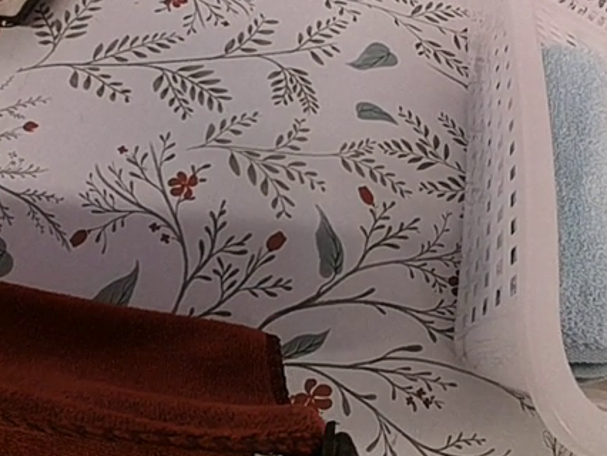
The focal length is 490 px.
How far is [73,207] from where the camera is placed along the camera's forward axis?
192 mm

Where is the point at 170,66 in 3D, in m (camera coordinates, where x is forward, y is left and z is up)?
(0.226, 0.067, 0.080)

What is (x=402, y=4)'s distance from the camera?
11.16 inches

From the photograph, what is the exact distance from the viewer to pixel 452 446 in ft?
0.645

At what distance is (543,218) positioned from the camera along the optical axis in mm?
117

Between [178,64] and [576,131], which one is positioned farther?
[178,64]

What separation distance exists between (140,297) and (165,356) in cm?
3.5

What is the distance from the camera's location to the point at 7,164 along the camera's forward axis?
189 mm

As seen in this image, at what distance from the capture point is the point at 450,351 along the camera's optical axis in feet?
0.697

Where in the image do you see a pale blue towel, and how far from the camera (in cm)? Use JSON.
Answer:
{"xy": [590, 207], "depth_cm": 17.8}

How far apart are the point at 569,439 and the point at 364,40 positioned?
0.231 meters

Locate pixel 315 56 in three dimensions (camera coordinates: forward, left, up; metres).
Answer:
(0.250, -0.006, 0.092)

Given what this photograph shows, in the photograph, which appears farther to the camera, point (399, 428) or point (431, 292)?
point (431, 292)

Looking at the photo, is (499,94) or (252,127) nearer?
(499,94)

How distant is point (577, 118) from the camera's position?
194 millimetres

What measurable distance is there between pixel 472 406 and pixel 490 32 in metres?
0.178

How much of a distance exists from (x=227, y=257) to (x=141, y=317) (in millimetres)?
47

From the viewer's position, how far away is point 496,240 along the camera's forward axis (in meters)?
0.168
